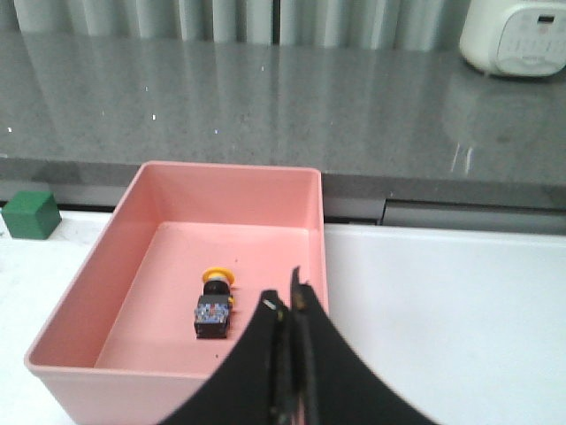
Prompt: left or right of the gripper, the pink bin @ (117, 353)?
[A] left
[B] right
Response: [A] left

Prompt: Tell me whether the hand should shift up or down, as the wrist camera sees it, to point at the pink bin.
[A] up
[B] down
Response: [B] down

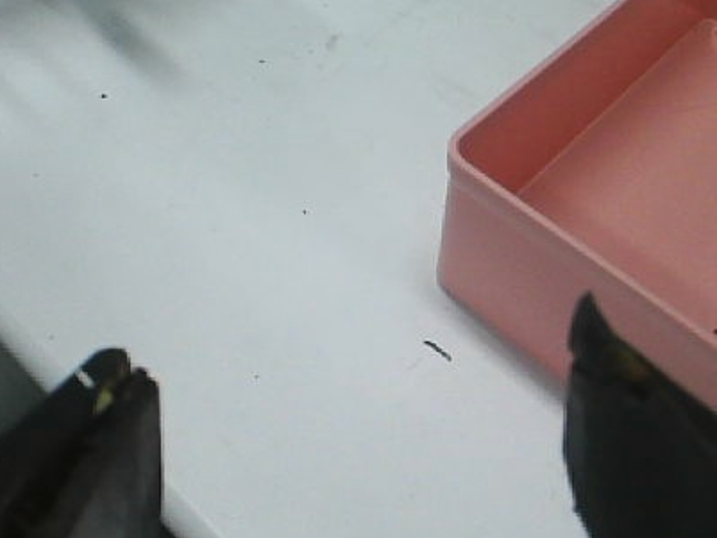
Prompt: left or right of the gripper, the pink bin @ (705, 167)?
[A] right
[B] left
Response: [A] right

